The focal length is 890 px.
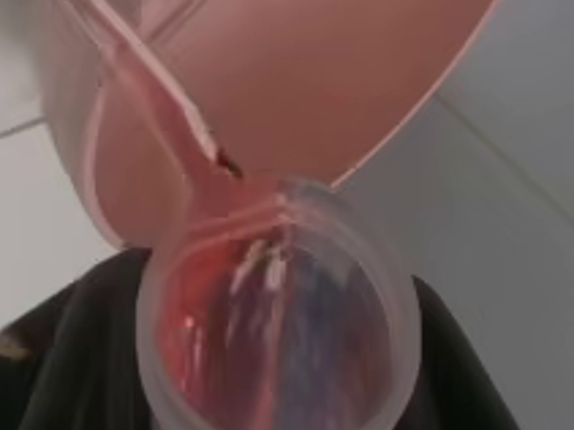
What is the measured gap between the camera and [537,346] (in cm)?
52.3

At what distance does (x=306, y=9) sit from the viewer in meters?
0.299

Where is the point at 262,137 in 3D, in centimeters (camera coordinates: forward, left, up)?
(29.9, 0.9, 2.5)

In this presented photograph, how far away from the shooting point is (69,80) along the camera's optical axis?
0.636 feet

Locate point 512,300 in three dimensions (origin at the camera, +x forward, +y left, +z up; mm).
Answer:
(517, -126, -50)

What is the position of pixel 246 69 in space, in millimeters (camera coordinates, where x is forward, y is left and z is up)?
(302, 15, 48)

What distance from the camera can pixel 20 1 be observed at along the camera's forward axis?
250mm

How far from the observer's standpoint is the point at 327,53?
0.992ft

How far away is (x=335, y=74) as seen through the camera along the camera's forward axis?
0.303m

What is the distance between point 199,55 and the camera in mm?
297

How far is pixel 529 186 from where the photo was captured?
44.8 centimetres

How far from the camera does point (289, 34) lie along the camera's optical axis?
30.2 cm

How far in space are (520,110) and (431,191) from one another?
0.112 m
